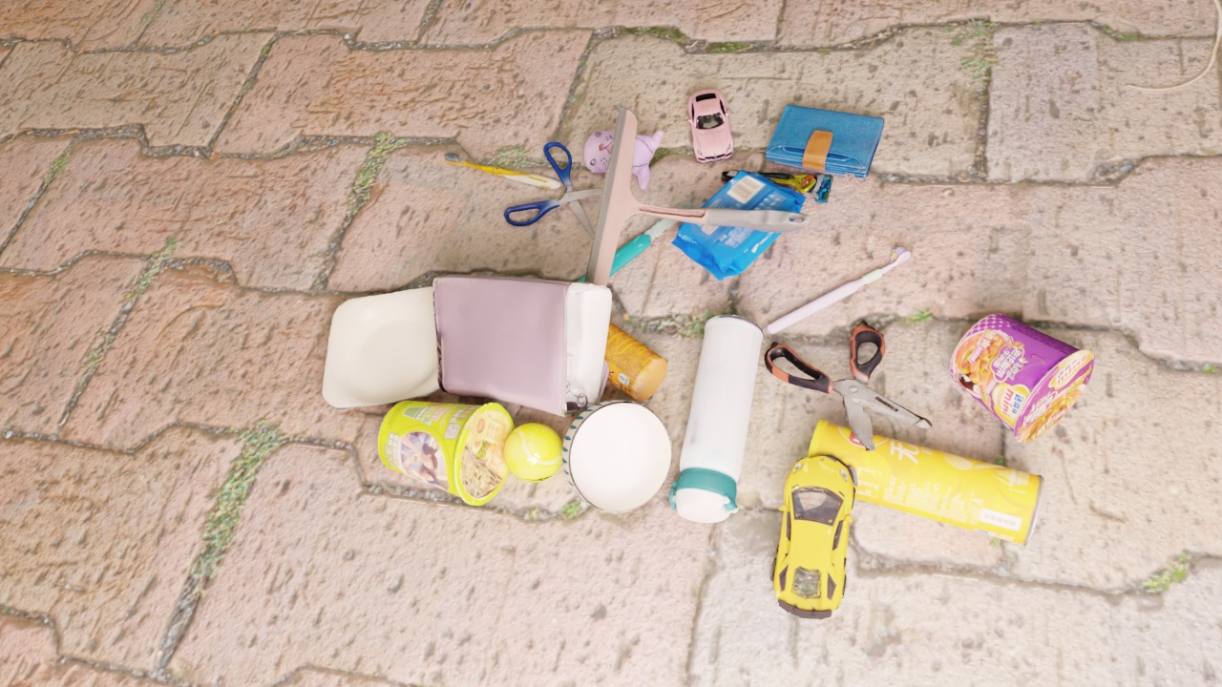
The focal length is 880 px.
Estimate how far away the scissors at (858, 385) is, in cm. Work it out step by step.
Edge pixels: (765, 354), (931, 425)
Physical size across the view ≈ 19.0 cm
Size in the image = √((931 - 765)² + (425 - 354)²) = 181 px
Depth = focal length · physical size / size in the image = 880 · 19.0 / 181 = 92.4 cm
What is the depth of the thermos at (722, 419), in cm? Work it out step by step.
Edge pixels: (732, 316), (699, 522)
Physical size across the view ≈ 22.5 cm
Size in the image = √((732 - 699)² + (522 - 316)²) = 209 px
Depth = focal length · physical size / size in the image = 880 · 22.5 / 209 = 94.7 cm
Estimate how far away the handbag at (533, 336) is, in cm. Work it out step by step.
Edge pixels: (436, 340), (607, 340)
Physical size across the view ≈ 19.2 cm
Size in the image = 607 - 436 = 171 px
Depth = focal length · physical size / size in the image = 880 · 19.2 / 171 = 98.8 cm
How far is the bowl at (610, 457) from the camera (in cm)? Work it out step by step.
Edge pixels: (617, 401), (617, 513)
Physical size across the view ≈ 12.0 cm
Size in the image = 513 - 401 = 112 px
Depth = focal length · physical size / size in the image = 880 · 12.0 / 112 = 94.3 cm
